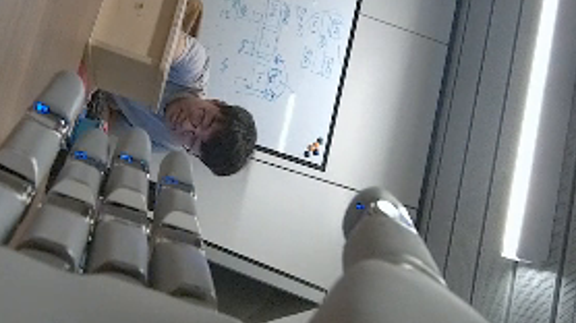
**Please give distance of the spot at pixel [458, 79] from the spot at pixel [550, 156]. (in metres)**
0.78

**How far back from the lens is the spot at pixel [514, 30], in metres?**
2.32

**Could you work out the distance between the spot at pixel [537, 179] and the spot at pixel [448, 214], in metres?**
0.54

